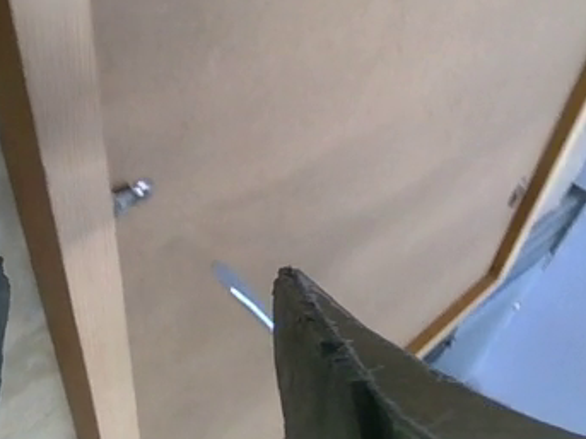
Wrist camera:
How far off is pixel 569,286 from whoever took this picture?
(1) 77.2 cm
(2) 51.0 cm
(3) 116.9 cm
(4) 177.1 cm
1
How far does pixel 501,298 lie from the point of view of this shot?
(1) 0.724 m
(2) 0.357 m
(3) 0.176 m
1
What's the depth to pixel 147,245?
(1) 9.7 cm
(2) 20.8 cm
2
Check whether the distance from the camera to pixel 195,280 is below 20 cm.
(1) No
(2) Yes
1
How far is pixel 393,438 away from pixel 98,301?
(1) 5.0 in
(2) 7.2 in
1
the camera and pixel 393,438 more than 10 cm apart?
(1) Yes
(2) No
2
